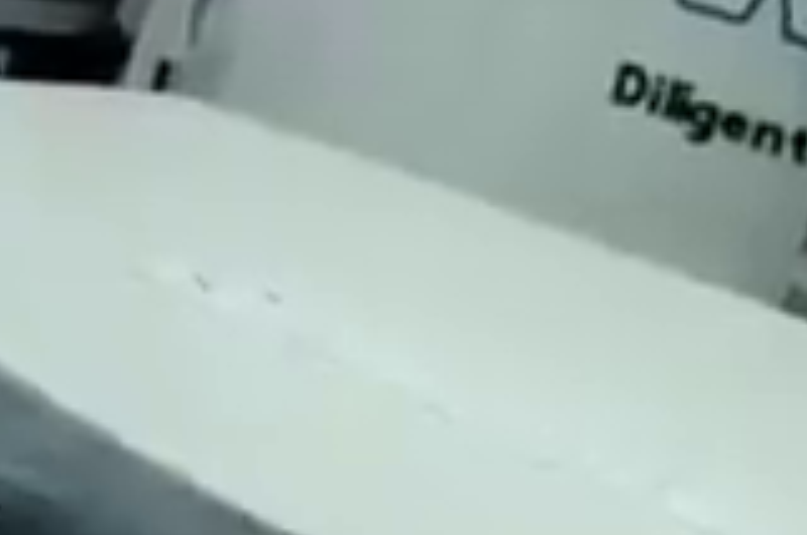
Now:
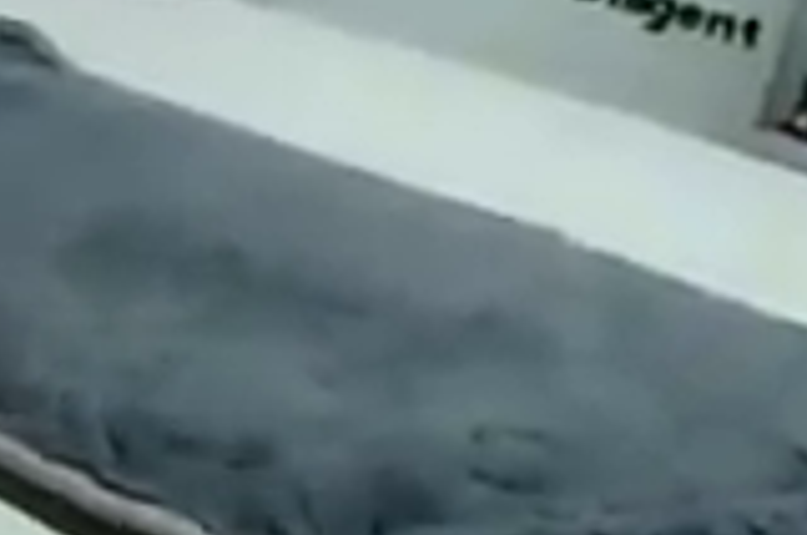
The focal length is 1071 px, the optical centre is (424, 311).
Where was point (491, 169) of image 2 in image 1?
[374, 398]
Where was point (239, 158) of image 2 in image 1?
out of view
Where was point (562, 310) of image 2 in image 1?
out of view
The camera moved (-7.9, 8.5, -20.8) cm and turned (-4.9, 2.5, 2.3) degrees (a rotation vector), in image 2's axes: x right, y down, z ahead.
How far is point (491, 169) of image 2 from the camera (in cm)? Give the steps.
Match in image 1: (374, 398)
Lens distortion: small
Without the rotation = (374, 398) rotated by (4.9, -2.5, -2.3) degrees = (329, 309)
Parallax in x = 329 - 491 = -162 px
Pixels from centre = 329 - 424 = -95 px
Depth = (focal length · move right - pixels from centre · move ahead) / parallax = (1071 · (-7.9) - (-95) · (-20.8)) / (-162) = (-8460.9 - 1976) / (-162) = -10436.9 / (-162) = 64.4 cm
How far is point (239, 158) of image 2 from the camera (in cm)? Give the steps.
Match in image 1: out of view, so can't triangulate
Depth by eye ≈ 46.9 cm
